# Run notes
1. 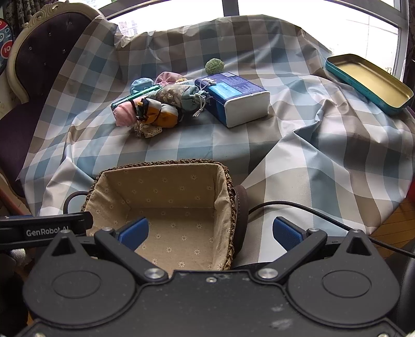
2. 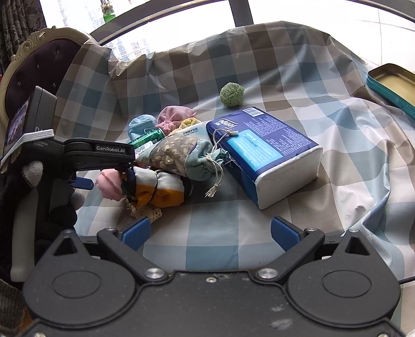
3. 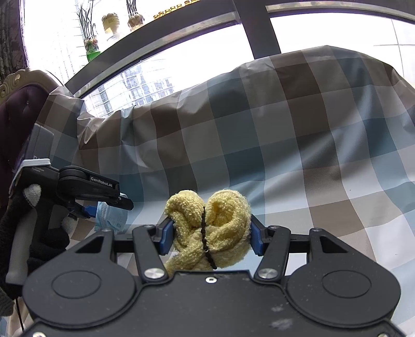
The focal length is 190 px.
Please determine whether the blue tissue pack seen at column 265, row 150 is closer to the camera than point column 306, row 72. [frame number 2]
yes

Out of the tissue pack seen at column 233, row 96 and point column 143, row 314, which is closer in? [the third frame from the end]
point column 143, row 314

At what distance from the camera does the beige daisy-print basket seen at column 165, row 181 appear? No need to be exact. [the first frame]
13 inches

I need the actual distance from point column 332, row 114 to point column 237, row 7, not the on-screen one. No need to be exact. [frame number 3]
13 inches

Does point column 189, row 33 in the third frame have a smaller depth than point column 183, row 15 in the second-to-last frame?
yes

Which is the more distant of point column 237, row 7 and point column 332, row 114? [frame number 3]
point column 237, row 7

